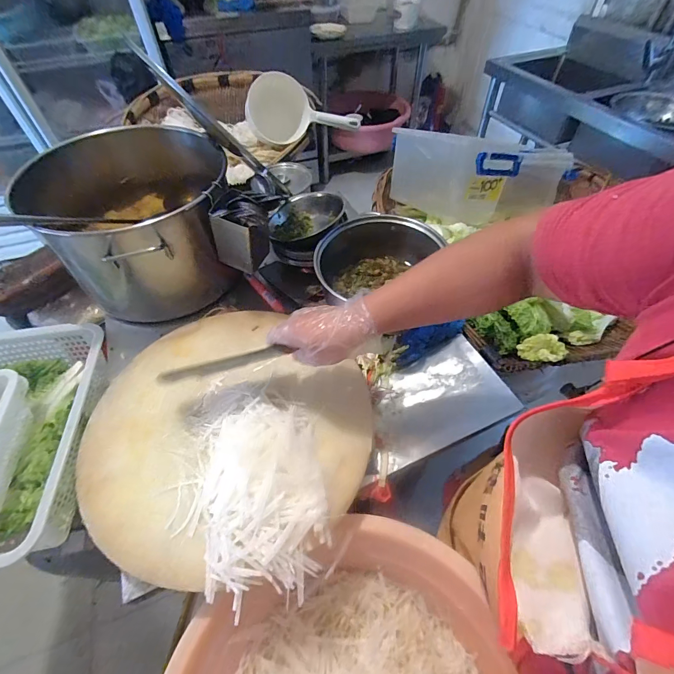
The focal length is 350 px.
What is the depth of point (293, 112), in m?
0.881
